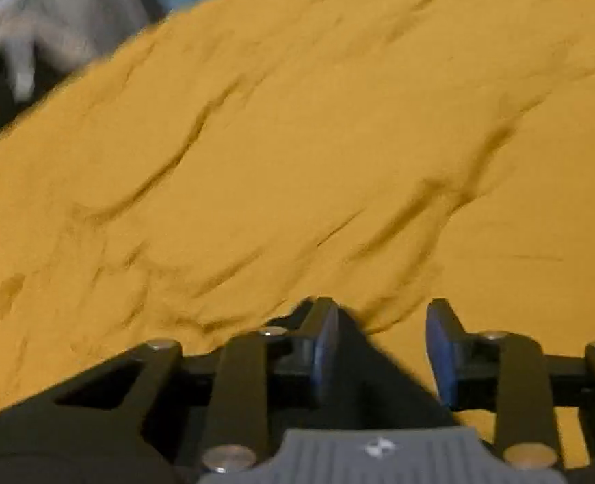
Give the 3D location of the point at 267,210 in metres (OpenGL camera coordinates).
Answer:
(-0.024, 0.025, -0.416)

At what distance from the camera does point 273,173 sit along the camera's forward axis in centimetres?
46.0

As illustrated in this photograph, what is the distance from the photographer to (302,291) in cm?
32.7

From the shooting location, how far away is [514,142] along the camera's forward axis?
1.180ft

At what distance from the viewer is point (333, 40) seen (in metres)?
0.638

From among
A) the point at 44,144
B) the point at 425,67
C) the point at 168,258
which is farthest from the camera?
the point at 44,144

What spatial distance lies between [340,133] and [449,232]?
0.182 metres

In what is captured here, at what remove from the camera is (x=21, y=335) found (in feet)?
1.359

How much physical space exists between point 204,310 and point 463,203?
0.642ft

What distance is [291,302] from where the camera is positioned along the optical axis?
12.80 inches

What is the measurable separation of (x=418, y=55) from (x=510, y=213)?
0.930 feet

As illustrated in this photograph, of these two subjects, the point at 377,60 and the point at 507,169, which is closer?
the point at 507,169

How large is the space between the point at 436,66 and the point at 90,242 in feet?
1.313

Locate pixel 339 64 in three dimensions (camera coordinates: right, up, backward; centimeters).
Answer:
(4.7, 21.0, -58.1)

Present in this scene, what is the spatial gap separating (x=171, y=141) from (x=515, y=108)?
0.394 m

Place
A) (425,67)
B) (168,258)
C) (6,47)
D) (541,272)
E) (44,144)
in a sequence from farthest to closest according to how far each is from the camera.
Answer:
(6,47) → (44,144) → (425,67) → (168,258) → (541,272)

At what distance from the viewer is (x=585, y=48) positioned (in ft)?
1.341

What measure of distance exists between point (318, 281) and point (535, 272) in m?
0.136

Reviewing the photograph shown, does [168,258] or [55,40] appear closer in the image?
[168,258]

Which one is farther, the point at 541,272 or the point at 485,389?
the point at 541,272

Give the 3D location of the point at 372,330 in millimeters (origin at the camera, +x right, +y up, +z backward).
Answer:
(41, -50, -281)

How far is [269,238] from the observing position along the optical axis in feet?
1.267

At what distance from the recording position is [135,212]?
50.9 centimetres
